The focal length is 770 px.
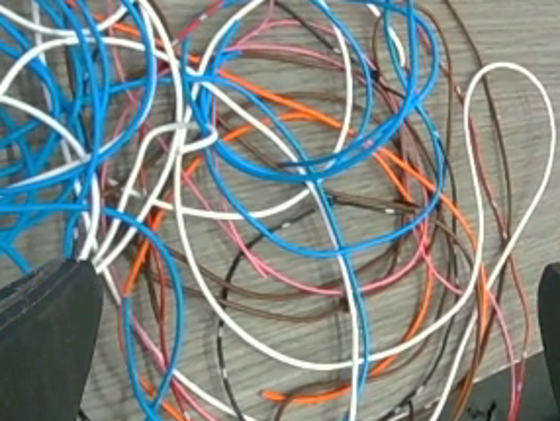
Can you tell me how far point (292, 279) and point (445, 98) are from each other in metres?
0.112

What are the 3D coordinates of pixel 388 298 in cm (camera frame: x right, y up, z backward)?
(4.1, -3.3, -28.9)

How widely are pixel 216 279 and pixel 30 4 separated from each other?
0.321 feet

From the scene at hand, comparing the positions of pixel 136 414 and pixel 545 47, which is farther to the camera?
pixel 545 47

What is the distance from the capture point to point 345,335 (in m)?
0.275

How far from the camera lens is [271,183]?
26.5cm

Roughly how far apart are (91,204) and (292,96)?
0.327 feet

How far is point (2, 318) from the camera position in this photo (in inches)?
4.46

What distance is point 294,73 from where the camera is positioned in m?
0.278

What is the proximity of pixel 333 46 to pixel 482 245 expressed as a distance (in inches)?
4.23

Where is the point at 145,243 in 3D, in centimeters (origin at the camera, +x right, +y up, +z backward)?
(-3.9, -1.0, -22.8)

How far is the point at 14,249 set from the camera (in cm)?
19.5

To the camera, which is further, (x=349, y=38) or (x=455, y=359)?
(x=455, y=359)

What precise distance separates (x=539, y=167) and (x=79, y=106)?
0.738 ft

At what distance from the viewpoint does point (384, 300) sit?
0.946 ft

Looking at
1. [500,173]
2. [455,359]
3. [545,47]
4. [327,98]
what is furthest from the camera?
[545,47]

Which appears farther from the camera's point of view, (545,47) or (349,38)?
(545,47)

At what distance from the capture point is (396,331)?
0.289 metres

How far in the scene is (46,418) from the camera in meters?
0.127

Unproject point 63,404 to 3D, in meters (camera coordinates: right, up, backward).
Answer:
(-0.037, -0.033, -0.136)

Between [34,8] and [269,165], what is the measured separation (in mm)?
90

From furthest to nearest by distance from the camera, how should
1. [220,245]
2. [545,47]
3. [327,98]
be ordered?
1. [545,47]
2. [327,98]
3. [220,245]

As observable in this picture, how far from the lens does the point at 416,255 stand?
0.968 feet
